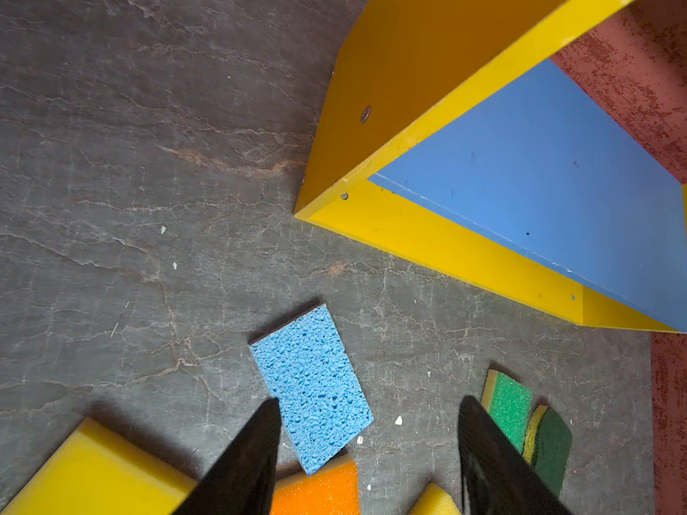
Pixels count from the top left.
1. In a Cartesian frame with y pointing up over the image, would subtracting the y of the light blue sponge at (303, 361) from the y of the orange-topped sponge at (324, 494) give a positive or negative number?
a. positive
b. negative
b. negative
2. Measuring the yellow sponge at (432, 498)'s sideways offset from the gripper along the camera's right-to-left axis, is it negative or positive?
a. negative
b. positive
a. negative
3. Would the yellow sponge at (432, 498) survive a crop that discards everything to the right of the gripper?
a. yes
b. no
b. no
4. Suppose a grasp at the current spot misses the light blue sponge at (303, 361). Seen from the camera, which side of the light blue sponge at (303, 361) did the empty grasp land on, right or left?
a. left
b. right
b. right
